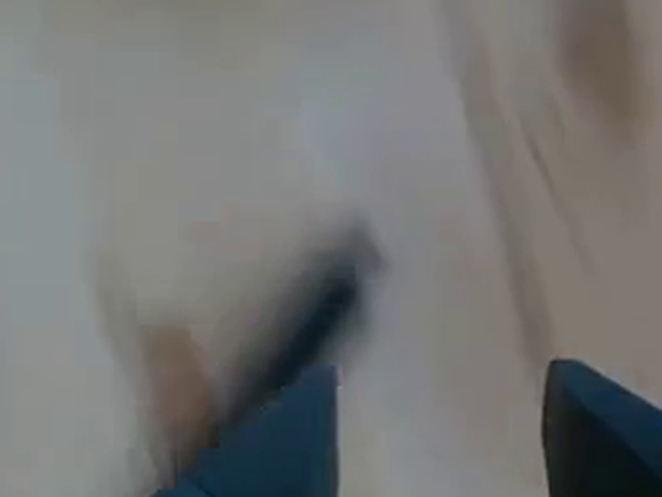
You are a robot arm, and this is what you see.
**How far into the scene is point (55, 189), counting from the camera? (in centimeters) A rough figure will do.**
18 cm.

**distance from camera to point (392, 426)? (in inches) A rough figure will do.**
7 in.

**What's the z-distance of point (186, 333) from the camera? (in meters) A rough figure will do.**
0.18 m.

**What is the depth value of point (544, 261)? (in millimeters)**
176 mm.

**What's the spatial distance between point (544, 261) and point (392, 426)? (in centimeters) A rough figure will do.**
5 cm.

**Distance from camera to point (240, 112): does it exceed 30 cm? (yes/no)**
No.

